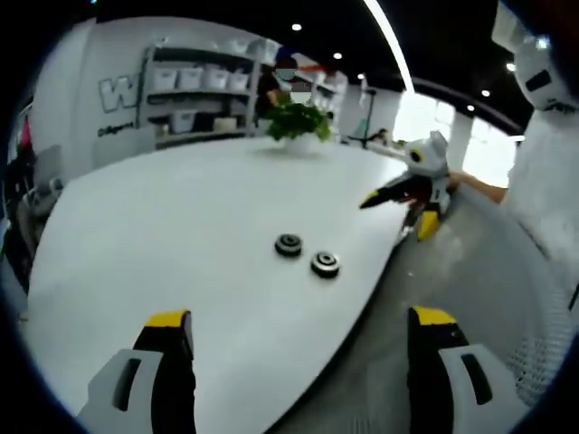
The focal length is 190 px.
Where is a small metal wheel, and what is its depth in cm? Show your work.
Location: (324, 262)
Endpoints: (311, 260), (339, 270)
Span in pixels = sqrt((339 - 311)^2 + (270 - 260)^2) = 30 px
Real span: about 4.2 cm
Distance from the camera = focal length * real span / span in pixels = 190 * 4.2 / 30 = 26.6 cm
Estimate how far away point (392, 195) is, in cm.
34.6
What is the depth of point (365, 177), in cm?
77.9
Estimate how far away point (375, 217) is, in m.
0.46
